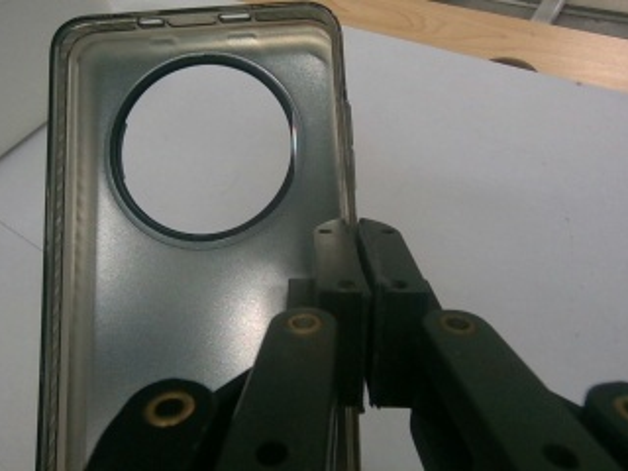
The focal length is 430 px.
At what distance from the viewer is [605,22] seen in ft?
4.422

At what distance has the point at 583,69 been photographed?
1.134 feet

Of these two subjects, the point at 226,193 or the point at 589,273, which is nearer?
the point at 589,273

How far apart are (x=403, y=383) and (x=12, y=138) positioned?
0.372 m

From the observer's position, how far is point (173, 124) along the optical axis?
1.096ft

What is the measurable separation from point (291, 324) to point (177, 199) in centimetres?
24.1

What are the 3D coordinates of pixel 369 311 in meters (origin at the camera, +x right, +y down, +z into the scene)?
(0.010, 0.014, 0.079)

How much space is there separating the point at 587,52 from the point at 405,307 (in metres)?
0.391

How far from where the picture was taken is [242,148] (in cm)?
31.2

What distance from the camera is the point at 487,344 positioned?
0.066 m

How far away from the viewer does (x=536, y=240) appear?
0.243m

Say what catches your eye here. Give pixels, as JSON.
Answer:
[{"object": "phone case", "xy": [193, 244]}]

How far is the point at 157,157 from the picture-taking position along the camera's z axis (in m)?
0.316

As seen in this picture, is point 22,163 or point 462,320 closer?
point 462,320

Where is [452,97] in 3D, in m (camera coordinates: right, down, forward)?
(0.103, -0.103, 0.316)

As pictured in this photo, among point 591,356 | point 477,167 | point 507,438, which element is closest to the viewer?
point 507,438

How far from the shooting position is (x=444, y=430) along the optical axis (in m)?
0.064

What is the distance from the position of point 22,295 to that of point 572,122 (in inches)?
14.79
